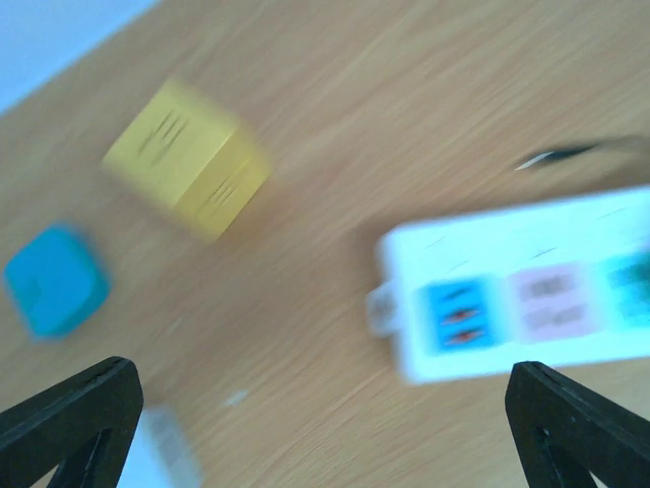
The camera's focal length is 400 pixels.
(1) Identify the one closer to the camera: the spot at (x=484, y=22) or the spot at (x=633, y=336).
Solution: The spot at (x=633, y=336) is the nearer one.
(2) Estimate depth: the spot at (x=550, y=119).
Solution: 253 mm, roughly.
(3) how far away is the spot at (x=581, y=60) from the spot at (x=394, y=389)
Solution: It comes to 245 mm.
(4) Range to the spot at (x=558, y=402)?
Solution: Roughly 74 mm from the viewpoint.
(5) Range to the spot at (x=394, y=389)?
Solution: 222 mm or so.
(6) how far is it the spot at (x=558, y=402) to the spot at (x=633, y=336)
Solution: About 150 mm.
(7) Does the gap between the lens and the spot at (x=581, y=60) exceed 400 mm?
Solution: No
